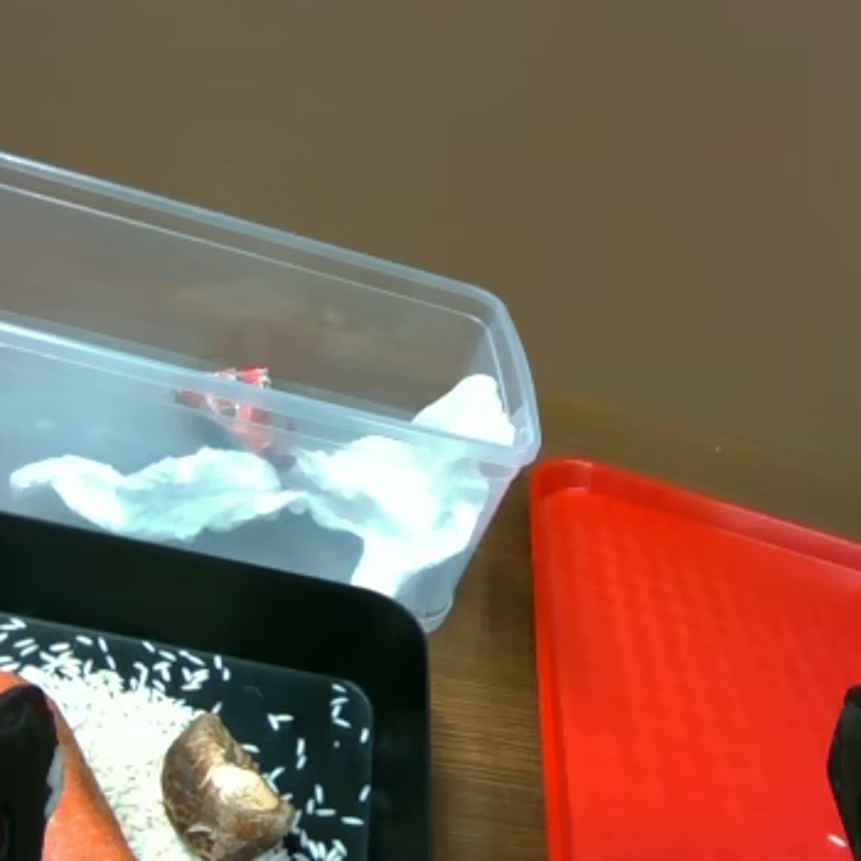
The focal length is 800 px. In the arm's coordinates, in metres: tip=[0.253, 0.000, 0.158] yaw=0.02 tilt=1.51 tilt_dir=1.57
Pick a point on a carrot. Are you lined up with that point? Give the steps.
Carrot: pixel (92, 852)
Going straight down, the gripper lands: below the image
Error right in the image ≈ -0.053 m
Error up in the image ≈ 0.061 m
Image right, in the arm's axes = (cos(yaw), sin(yaw)) = (cos(0.02), sin(0.02)) = (1.000, 0.020)
Image up, in the arm's axes = (-sin(yaw), cos(yaw)) = (-0.020, 1.000)
Move = error right · image right + error up · image up = -0.053 · (1.000, 0.020) + 0.061 · (-0.020, 1.000) = (-0.054, 0.060) m
Target = tip + move = (0.253, 0.000) + (-0.054, 0.060) = (0.199, 0.060) m
Length of the move = √((-0.054)² + 0.060²) = 0.081 m
Lined up (within 0.02 m)? 0.081 ≥ 0.02, so no
